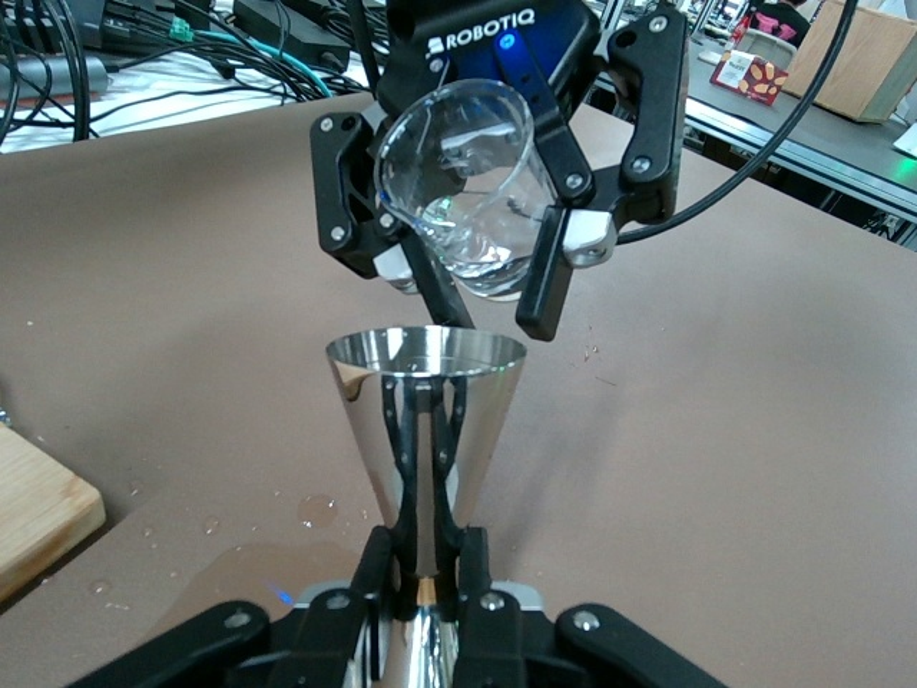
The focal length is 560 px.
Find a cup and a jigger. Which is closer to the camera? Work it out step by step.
Cup: at (460, 168), depth ≈ 18.4 cm
Jigger: at (424, 390), depth ≈ 11.1 cm
Comparison: 11.1 < 18.4
Answer: jigger
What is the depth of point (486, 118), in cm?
17.5
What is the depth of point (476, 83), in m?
0.171
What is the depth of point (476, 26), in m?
0.206
